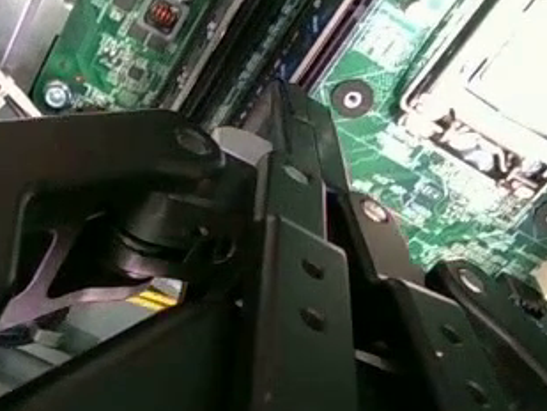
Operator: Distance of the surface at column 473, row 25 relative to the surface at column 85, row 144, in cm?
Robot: 12.4 centimetres
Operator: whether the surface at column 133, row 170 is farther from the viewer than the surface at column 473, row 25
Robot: nope
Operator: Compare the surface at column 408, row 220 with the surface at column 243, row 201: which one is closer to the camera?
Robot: the surface at column 243, row 201
